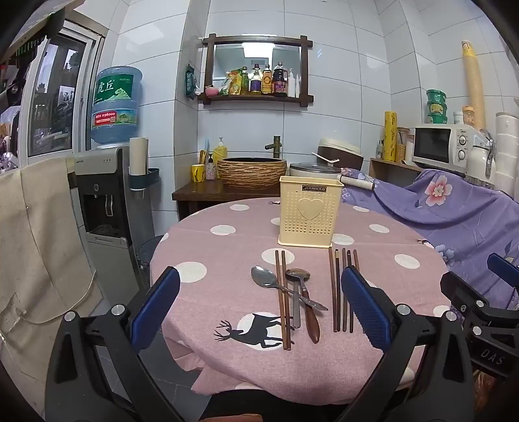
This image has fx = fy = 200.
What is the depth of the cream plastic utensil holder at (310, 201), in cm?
45.7
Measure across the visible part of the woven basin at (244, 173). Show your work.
True size: about 34.9 cm
Edge pixels: (218, 172), (284, 174)
Apparent size = sqrt((284 - 218)^2 + (174 - 172)^2) = 66 px
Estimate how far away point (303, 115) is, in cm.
125.1
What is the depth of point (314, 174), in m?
0.93
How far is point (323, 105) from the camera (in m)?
1.23
